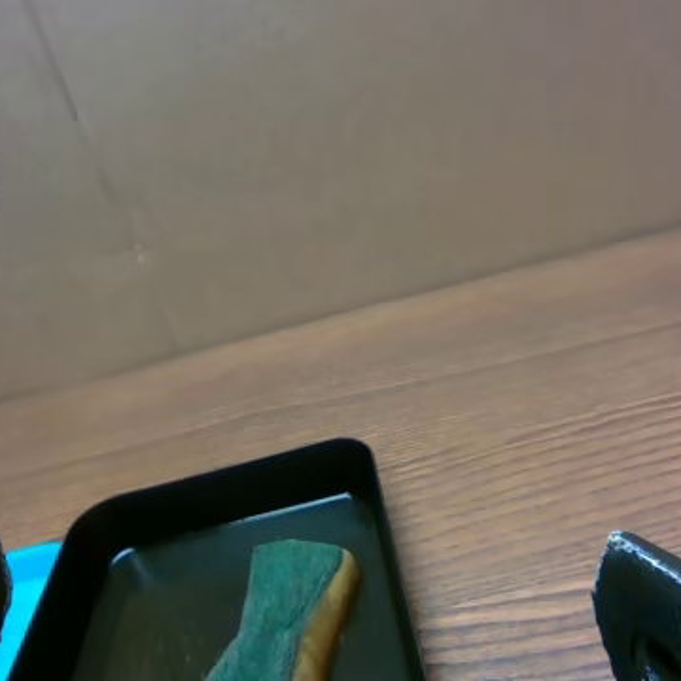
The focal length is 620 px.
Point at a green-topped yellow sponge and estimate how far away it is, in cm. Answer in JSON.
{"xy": [301, 587], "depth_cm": 29.1}
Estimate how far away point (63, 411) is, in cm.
61.8
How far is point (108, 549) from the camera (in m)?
0.381
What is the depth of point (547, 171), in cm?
56.6
